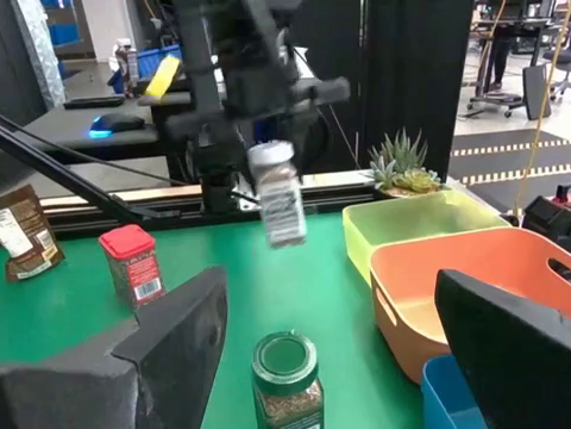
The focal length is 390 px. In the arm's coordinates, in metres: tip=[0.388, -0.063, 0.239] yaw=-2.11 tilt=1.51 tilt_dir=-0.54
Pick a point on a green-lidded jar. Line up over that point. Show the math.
Green-lidded jar: at (287, 387)
Spot straight below the gripper: below the image
Gap right in the image ≈ -0.022 m
Gap up in the image ≈ 0.083 m
Image right, in the arm's axes = (cos(yaw), sin(yaw)) = (cos(-2.11), sin(-2.11)) = (-0.513, -0.858)
Image up, in the arm's axes = (-sin(yaw), cos(yaw)) = (0.858, -0.513)
Move = gap right × image right + gap up × image up = -0.022 × (-0.513, -0.858) + 0.083 × (0.858, -0.513) = (0.083, -0.024) m
Target = tip + move = (0.388, -0.063) + (0.083, -0.024) = (0.471, -0.087) m
Distance to move = √(0.083² + (-0.024)²) = 0.086 m
Lined up already (within 0.02 m)? 0.086 ≥ 0.02, so no
